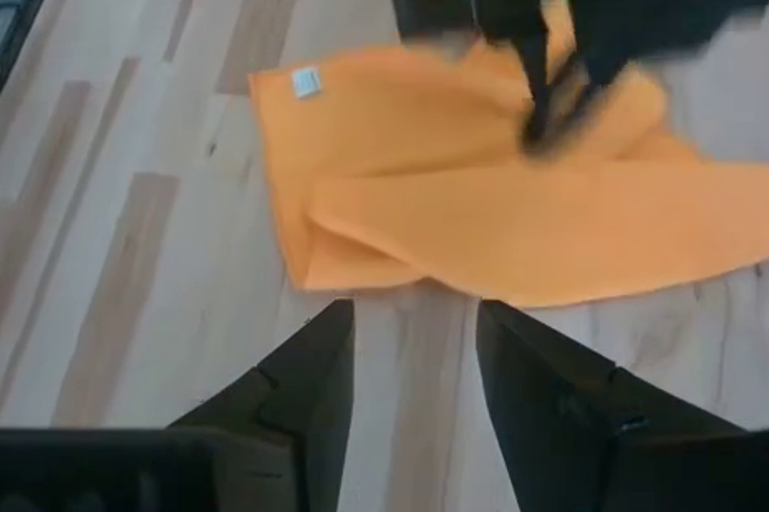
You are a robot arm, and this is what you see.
Q: With respect to the gripper, is the white tag located on the left or on the right?
A: left
Q: Report fingertip-to-cloth near <413, 198> range. In centimeters, please. Digits only.
A: 26.1
Q: To aim the TCP right at the white tag, is that up or down in the image?
A: up
Q: what's the forward distance to the white tag from the fingertips along the approach axis
In centimeters, please. Digits only.
A: 33.5
